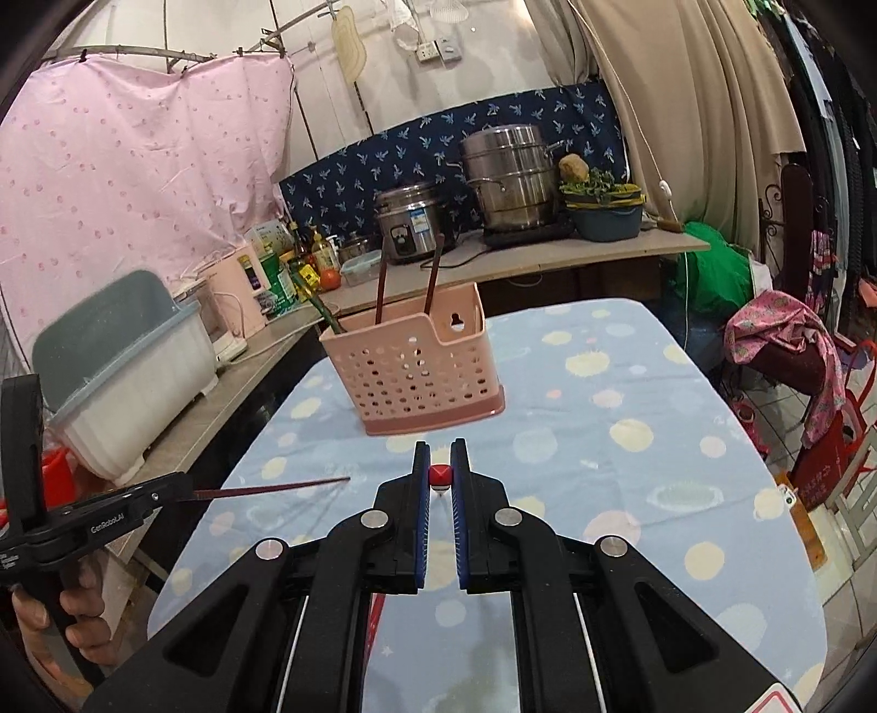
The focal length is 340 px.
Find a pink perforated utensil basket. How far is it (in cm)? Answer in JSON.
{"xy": [415, 372], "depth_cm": 37.3}
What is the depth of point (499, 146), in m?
0.787
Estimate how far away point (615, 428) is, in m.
0.312
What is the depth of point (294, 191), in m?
1.254
